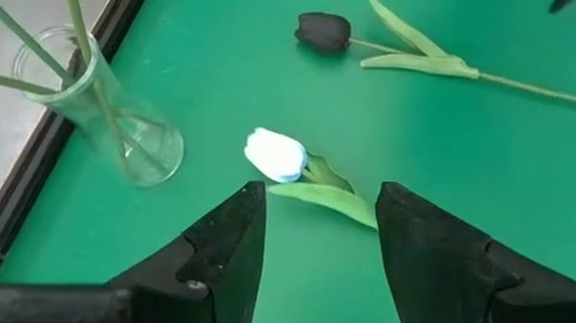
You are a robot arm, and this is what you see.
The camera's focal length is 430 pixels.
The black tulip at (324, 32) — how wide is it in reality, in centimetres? around 3.1 cm
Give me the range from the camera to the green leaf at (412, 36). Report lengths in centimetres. around 37.3 cm
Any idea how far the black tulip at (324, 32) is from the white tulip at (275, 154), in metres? around 0.119 m
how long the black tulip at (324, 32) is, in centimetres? around 4.5 cm
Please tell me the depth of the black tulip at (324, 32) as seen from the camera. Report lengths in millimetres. around 374 mm
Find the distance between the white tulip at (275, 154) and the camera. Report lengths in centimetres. around 32.7 cm
